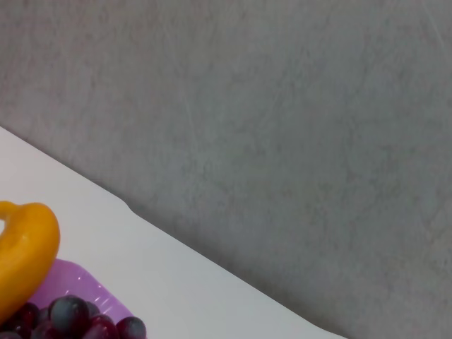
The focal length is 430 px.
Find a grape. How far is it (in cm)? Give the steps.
Pixel: (69, 312)
Edge pixels: (50, 316), (88, 316)
Span in the image = 88 - 50 = 38 px
Actual span: about 1.9 cm
Depth = focal length * actual span / span in the image = 430 * 1.9 / 38 = 21.5 cm
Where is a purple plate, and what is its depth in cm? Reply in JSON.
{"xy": [68, 278], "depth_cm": 30.7}
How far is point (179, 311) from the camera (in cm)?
45.1
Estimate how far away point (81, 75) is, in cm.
77.8
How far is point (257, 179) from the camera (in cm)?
62.2
